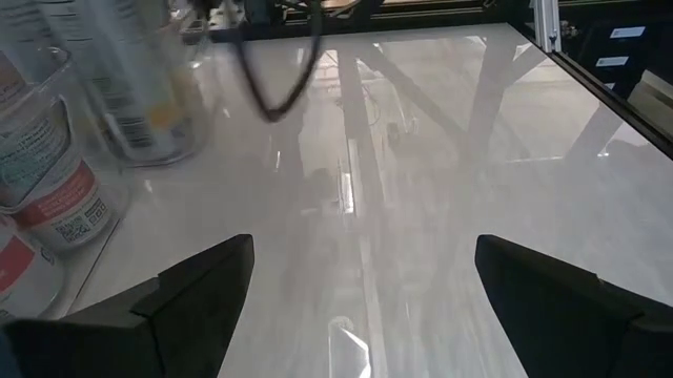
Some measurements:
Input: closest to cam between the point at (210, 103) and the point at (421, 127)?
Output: The point at (421, 127)
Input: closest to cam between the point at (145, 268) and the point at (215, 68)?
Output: The point at (145, 268)
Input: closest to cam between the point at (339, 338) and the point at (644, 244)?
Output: The point at (339, 338)
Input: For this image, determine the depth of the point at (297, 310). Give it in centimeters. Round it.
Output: 19 cm
